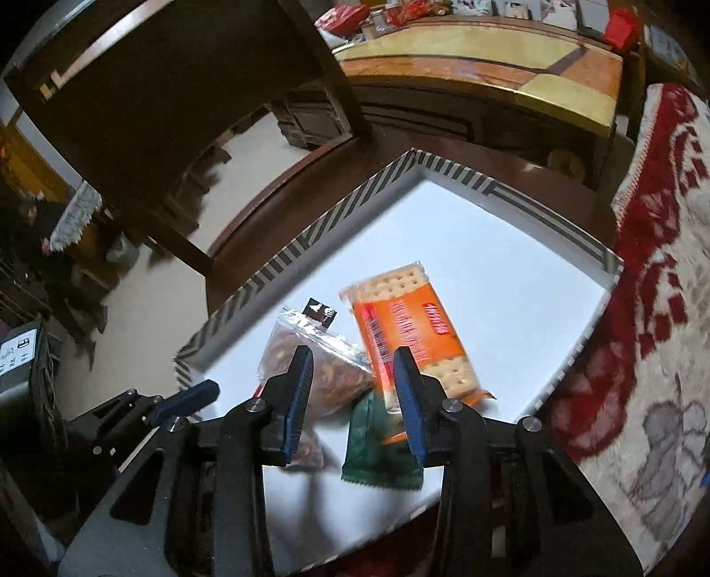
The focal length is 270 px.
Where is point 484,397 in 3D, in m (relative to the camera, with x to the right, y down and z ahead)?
(0.085, 0.069, 0.152)

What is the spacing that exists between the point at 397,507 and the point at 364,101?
0.850 metres

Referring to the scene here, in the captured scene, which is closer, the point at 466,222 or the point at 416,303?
the point at 416,303

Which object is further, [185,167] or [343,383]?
[185,167]

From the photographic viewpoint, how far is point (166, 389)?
0.887 m

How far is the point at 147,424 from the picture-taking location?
125 mm

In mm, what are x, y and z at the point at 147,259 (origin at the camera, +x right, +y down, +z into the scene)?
(-1387, -210, 1463)

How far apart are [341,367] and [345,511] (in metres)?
0.106

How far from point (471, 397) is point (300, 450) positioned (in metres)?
0.112

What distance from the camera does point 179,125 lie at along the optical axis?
237mm

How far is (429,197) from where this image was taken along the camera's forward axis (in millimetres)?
254

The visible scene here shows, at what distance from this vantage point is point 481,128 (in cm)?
43.7

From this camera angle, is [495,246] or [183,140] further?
[183,140]

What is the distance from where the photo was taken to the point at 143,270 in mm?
1414

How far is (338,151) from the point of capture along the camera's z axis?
37.3 centimetres

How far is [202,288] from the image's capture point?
1049 millimetres

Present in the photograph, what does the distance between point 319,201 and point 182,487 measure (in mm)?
324

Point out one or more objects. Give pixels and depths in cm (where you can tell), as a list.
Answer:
- green wrapped packet (377, 448): 15.2 cm
- orange cracker pack (412, 328): 16.7 cm
- long wooden cabinet (488, 58)
- dark wooden chair seat (284, 187): 37.5 cm
- dark Nescafe coffee stick (320, 313): 22.7 cm
